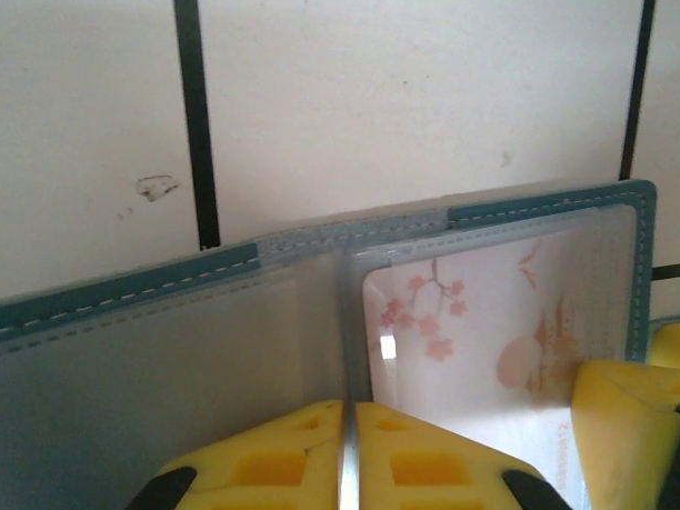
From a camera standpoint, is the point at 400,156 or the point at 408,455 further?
the point at 400,156

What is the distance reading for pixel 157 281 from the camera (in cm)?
7.7

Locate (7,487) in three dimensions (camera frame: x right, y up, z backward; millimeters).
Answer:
(-57, -40, -74)

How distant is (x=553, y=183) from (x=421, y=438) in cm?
6.7

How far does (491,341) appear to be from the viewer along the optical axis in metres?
0.101

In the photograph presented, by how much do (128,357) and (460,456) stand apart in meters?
0.058

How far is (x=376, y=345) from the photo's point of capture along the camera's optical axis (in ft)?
0.303

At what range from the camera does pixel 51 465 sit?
7.5cm

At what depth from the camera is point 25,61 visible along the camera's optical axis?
6.8 cm

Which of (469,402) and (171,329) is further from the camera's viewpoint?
(469,402)

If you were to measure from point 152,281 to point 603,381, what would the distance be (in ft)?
0.298

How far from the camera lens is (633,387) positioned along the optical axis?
0.080 metres

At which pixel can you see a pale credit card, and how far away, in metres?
(478, 328), 0.099 metres

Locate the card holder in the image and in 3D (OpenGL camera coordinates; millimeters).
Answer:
(112, 295), at (-39, -7, -75)

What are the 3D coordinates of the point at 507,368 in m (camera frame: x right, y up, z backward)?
(0.040, -0.027, -0.104)

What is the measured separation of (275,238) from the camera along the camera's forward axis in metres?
0.085

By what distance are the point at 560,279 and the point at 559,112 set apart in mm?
38

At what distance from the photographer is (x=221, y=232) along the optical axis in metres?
0.083
